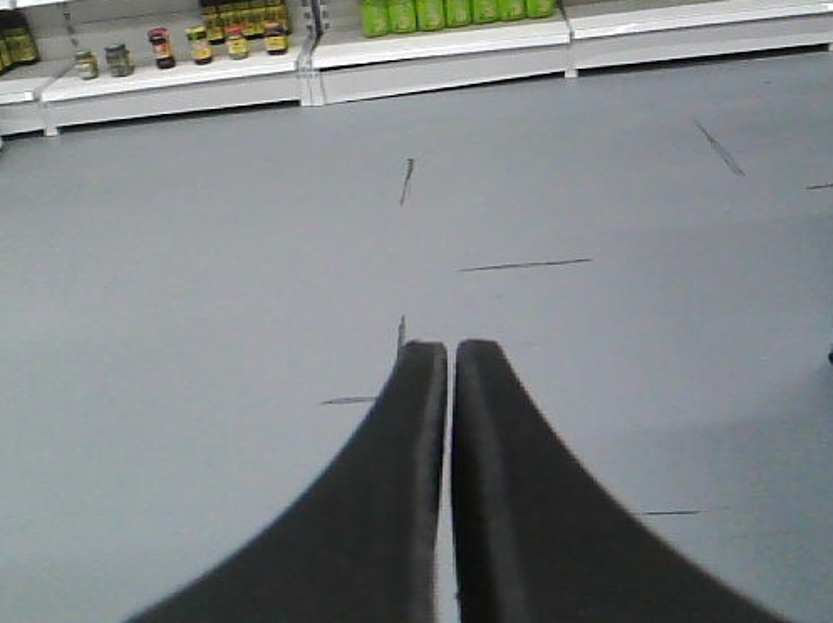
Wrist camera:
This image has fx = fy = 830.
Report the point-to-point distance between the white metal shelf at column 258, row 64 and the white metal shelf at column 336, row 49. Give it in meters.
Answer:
0.278 metres
